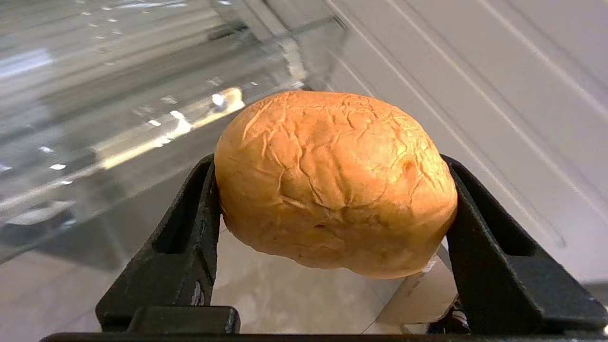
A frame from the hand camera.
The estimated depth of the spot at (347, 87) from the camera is 37.8 centimeters.
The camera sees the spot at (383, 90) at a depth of 34.5 centimeters.
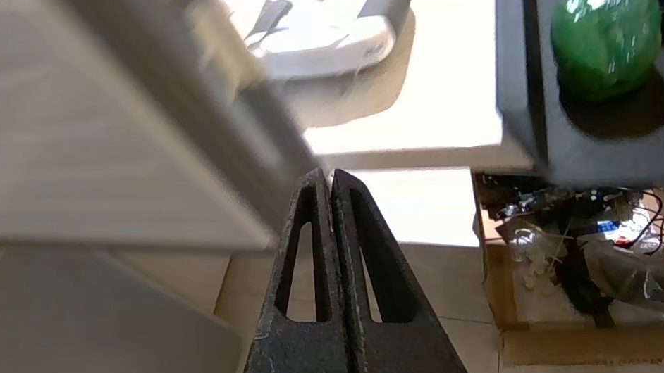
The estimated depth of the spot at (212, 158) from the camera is 34.6 centimeters.
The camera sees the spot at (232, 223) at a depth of 42.0 centimeters.
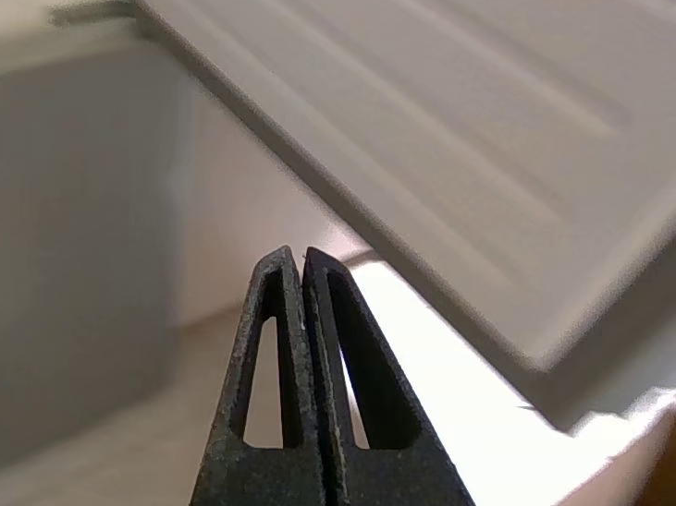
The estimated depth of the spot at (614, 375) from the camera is 33.8 centimeters.
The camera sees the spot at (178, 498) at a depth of 100.0 centimeters.
